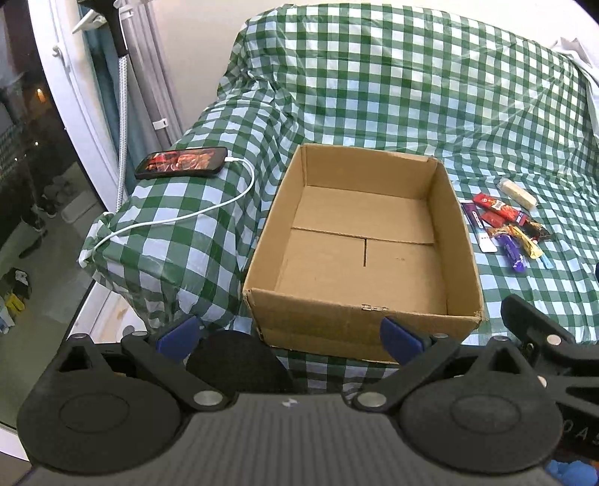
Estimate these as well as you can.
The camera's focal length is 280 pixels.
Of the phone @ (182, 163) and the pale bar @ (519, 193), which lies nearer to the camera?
phone
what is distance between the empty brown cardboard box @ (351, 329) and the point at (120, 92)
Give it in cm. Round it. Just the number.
81
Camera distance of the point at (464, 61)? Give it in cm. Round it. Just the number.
54
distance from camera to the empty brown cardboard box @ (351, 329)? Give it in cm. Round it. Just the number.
32
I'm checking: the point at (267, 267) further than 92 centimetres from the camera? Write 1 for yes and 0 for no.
0
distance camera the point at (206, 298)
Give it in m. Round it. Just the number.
0.35
